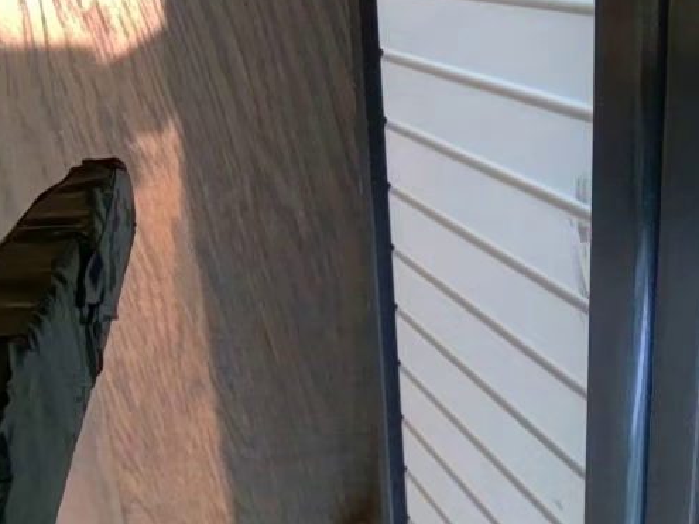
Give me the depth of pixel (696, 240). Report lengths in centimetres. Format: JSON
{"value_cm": 14.3}
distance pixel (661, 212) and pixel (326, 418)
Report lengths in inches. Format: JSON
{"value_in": 12.8}
